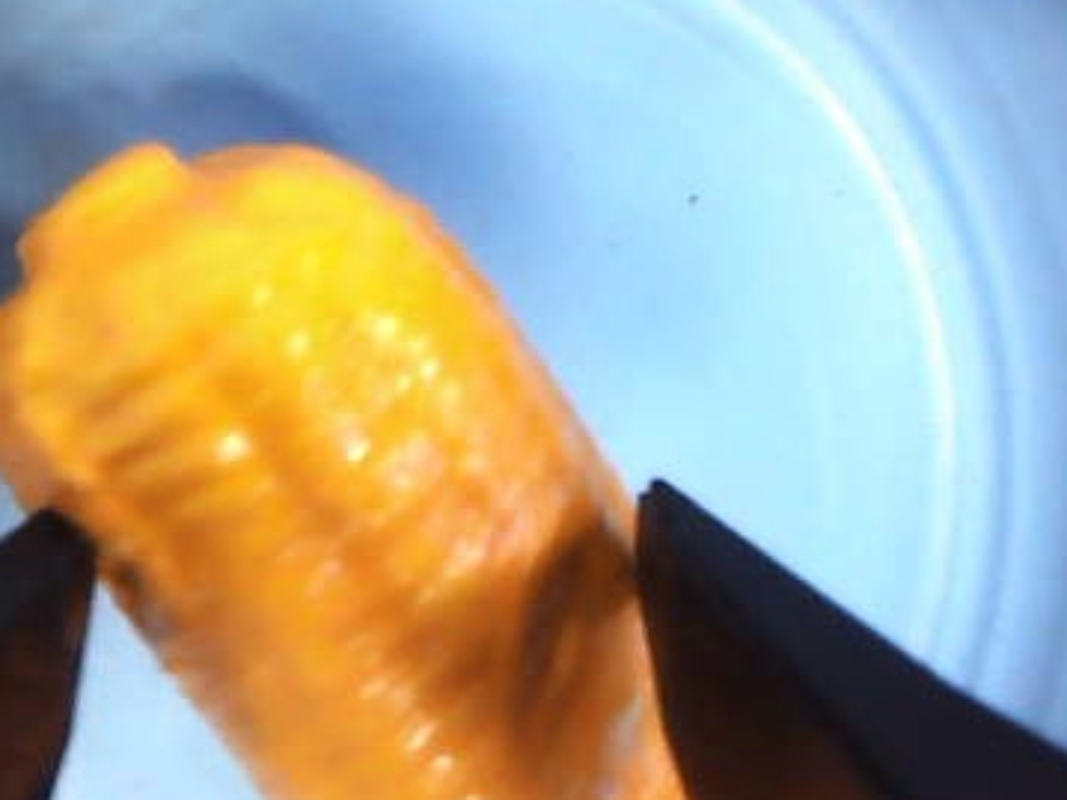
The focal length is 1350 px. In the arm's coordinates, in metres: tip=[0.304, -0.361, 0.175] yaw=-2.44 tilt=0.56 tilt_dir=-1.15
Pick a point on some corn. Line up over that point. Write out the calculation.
Corn: at (322, 501)
Spot straight below the gripper: (381, 525)
Error right in the picture ≈ -0.007 m
Error up in the picture ≈ 0.003 m
Picture right, in the arm's axes = (cos(yaw), sin(yaw)) = (cos(-2.44), sin(-2.44)) = (-0.764, -0.645)
Picture up, in the arm's axes = (-sin(yaw), cos(yaw)) = (0.645, -0.764)
Move = error right × picture right + error up × picture up = -0.007 × (-0.764, -0.645) + 0.003 × (0.645, -0.764) = (0.007, 0.002) m
Goal = tip + move = (0.304, -0.361) + (0.007, 0.002) = (0.311, -0.359) m
Length of the move = √(0.007² + 0.002²) = 0.007 m
Lined up before the move (within 0.02 m)? 0.007 < 0.02, so yes
